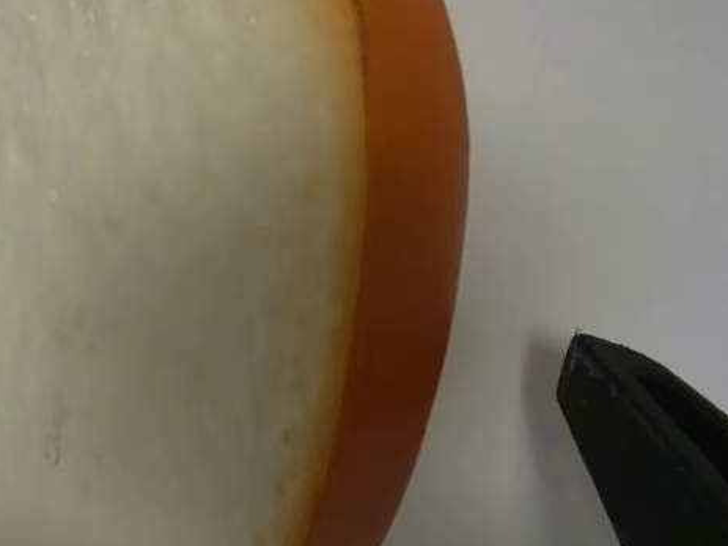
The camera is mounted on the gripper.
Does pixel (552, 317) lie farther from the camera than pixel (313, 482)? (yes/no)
yes
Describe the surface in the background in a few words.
a plain, whitish-grey surface
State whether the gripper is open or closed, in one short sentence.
It can't be told, because only one gripper finger is in view.
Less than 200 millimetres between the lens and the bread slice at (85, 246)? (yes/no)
yes
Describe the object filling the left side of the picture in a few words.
a pale slice-like object with an orange-brown edge
